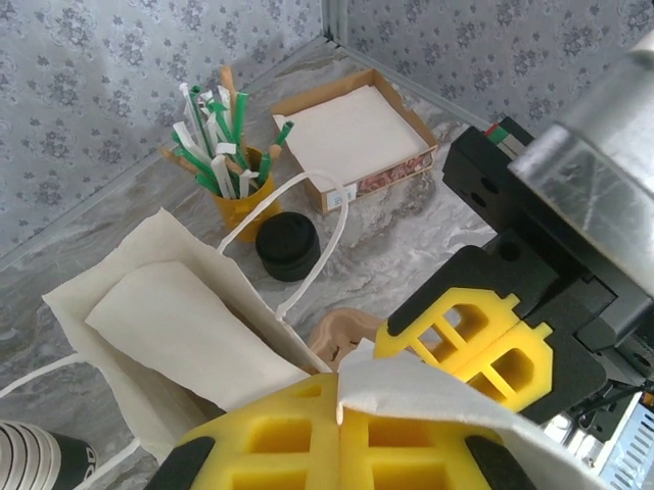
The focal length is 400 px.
Prompt: Let me know the depth of the takeout coffee seen at (287,246). Reply in plain English.
Response: Close to 0.547 m.

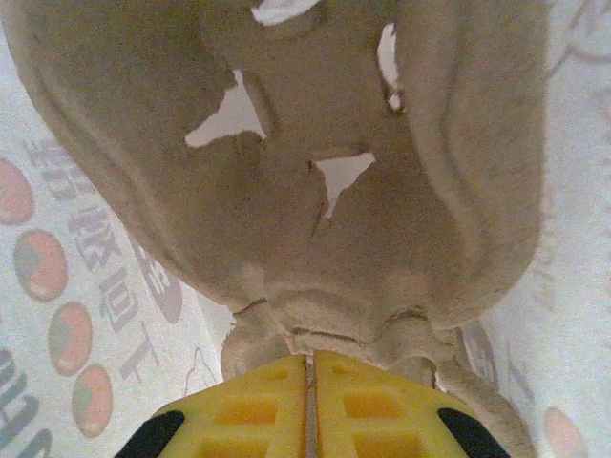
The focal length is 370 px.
Prompt: Let me know the depth of the surface at (294,413). Reply in plain English.
Response: Close to 0.063 m.

